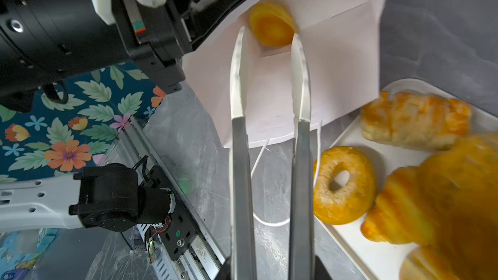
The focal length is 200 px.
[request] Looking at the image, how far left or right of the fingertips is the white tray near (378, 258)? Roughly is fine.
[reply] Right by 13 cm.
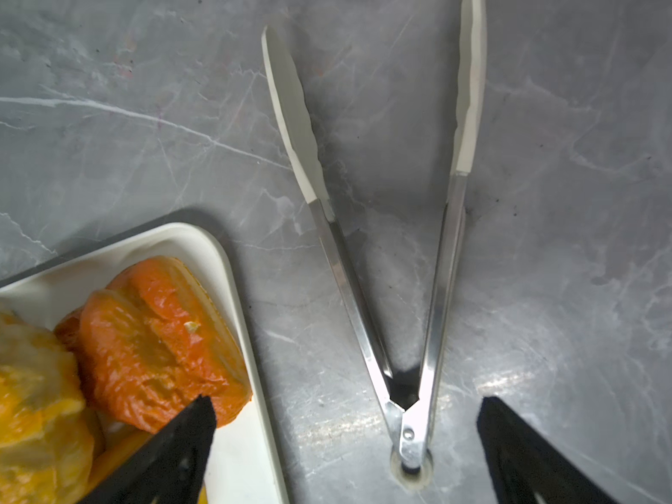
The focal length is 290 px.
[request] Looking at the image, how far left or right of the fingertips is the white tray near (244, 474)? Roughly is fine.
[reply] Left by 7 cm.
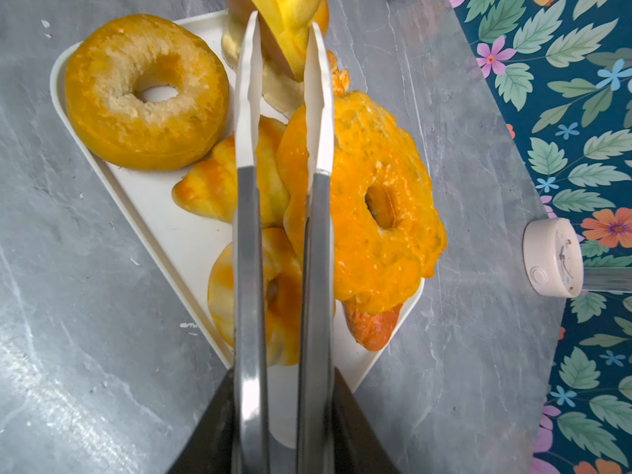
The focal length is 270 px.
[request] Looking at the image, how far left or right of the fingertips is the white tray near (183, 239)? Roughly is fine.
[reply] Left by 7 cm.
